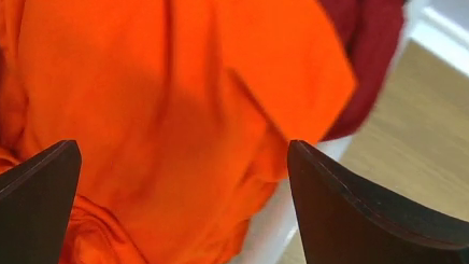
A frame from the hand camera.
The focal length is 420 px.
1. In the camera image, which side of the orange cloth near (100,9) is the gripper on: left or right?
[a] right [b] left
a
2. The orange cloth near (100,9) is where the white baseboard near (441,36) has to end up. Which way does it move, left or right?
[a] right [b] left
b
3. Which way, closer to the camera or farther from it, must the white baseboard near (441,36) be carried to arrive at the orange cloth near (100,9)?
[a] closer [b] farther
a
